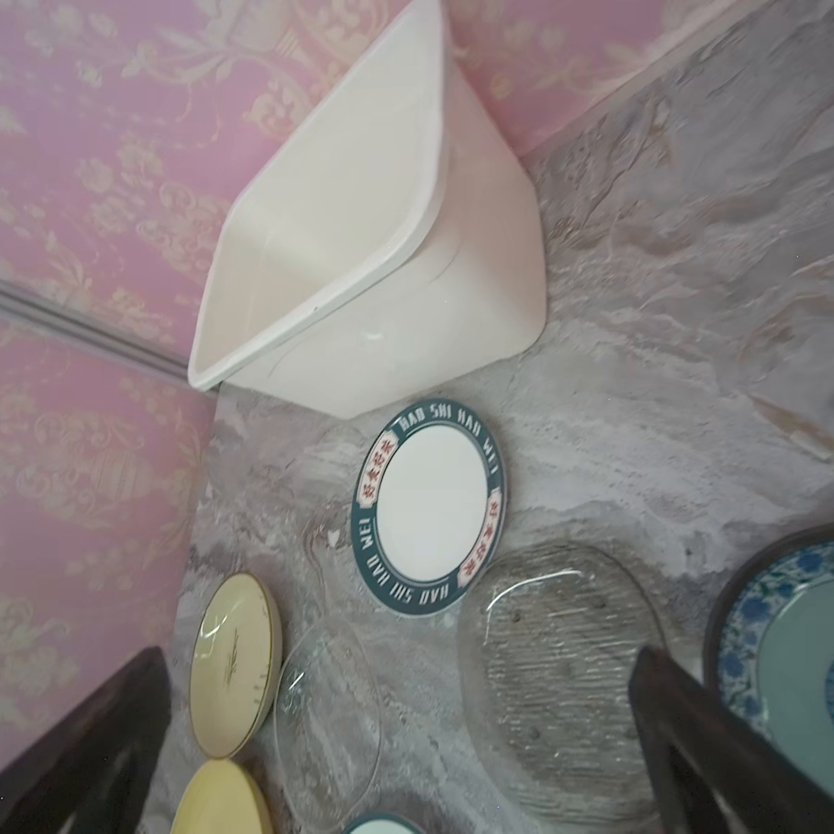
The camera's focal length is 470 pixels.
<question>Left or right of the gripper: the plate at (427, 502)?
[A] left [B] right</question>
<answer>[B]</answer>
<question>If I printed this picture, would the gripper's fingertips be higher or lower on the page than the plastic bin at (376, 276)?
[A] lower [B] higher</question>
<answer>[A]</answer>
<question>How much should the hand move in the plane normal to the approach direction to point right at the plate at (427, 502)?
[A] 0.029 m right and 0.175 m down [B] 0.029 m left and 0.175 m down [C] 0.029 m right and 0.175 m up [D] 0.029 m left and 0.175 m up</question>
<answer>[A]</answer>
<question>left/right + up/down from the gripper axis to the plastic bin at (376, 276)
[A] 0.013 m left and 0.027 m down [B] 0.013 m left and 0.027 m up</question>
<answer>[B]</answer>
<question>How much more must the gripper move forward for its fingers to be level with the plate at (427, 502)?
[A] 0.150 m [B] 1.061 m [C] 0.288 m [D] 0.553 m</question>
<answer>[C]</answer>
